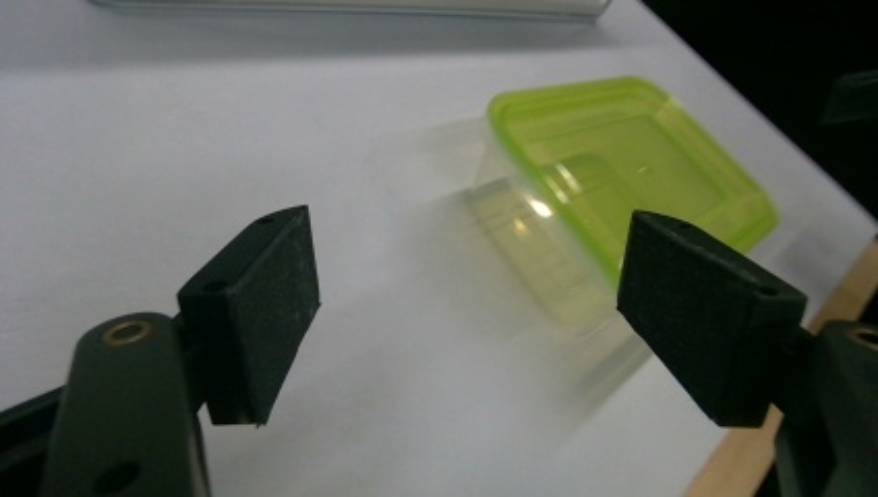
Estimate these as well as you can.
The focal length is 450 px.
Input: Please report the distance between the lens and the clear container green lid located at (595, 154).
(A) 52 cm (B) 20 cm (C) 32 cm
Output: B
